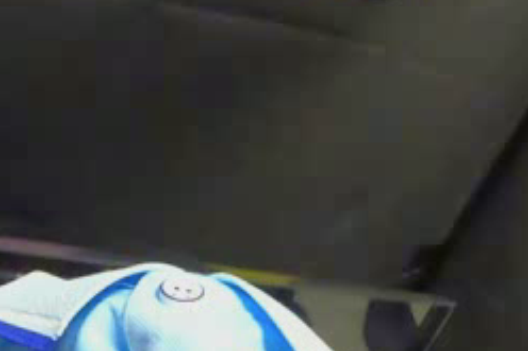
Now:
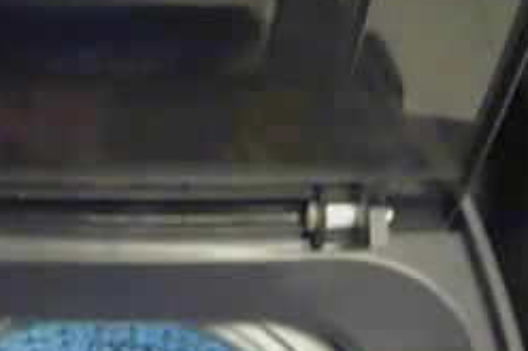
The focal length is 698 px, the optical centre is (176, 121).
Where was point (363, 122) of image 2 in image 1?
out of view
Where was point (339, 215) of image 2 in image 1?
out of view
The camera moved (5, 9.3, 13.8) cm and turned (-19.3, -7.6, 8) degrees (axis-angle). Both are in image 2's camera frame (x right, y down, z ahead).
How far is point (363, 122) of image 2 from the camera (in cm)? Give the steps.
Same point in image 1: out of view, so can't triangulate
Depth: about 32.1 cm
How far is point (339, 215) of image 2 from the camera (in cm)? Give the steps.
Same point in image 1: out of view, so can't triangulate
Depth: about 34.3 cm
